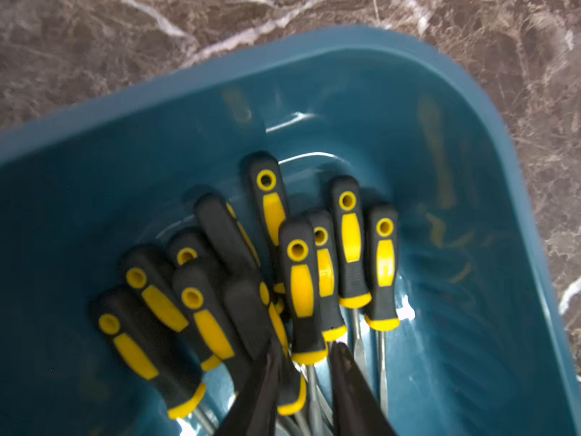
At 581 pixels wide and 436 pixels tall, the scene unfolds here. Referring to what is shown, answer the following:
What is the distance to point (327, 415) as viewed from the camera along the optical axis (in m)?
0.128

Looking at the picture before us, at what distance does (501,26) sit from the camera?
0.138 meters

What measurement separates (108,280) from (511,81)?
24.0cm

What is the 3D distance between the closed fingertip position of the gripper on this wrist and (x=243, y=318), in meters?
0.028

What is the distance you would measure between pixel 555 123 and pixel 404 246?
0.429 feet

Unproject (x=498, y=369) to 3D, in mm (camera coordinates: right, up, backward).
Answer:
(85, -58, -95)

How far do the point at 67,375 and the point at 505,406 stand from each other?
0.564 feet

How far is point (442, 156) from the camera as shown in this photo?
3.27 inches

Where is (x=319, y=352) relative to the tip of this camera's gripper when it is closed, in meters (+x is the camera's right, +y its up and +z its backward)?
(0.007, -0.003, -0.008)

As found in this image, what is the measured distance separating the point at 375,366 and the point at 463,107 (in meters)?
0.125

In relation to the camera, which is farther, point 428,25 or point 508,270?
point 428,25

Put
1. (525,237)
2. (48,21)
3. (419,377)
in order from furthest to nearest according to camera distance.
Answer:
(419,377) > (48,21) > (525,237)

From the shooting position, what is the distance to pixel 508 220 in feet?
0.235

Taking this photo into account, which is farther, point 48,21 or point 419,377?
point 419,377

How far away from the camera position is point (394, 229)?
0.114 metres

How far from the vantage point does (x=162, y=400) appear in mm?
122

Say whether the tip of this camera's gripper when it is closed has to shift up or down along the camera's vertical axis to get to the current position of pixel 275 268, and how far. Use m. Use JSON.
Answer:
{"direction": "up", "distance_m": 0.028}

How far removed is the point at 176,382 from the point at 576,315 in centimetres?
24.7

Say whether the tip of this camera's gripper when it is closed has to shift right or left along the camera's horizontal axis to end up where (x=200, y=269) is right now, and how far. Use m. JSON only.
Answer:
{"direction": "left", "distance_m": 0.042}

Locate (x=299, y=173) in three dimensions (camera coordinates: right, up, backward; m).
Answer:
(0.005, 0.021, -0.121)

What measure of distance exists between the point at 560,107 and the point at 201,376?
10.05 inches

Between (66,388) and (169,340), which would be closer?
(66,388)

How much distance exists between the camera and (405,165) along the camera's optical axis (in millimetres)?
101

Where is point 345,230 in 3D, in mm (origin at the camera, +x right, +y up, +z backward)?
(26, -5, -113)

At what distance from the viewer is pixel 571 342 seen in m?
0.153

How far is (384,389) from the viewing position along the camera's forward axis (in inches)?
5.11

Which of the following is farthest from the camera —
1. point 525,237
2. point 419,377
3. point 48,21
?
point 419,377
